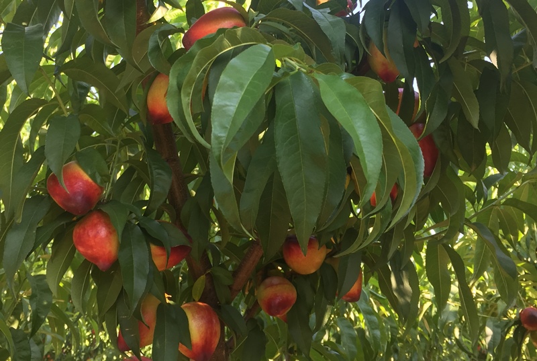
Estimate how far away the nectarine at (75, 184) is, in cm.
65.9
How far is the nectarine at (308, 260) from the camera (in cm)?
78.1
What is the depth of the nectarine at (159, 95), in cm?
68.1
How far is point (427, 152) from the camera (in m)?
0.710
